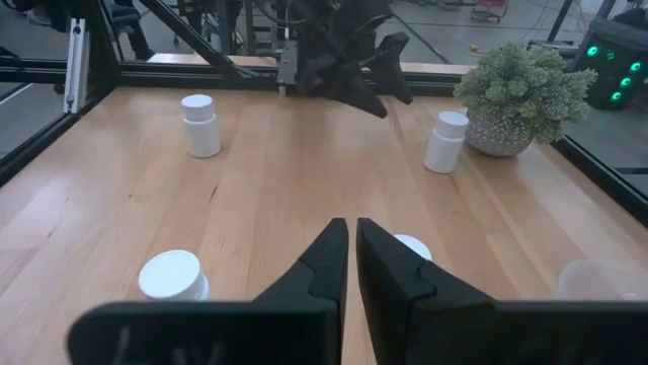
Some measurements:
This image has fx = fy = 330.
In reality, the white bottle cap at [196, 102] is 0.033 meters wide.
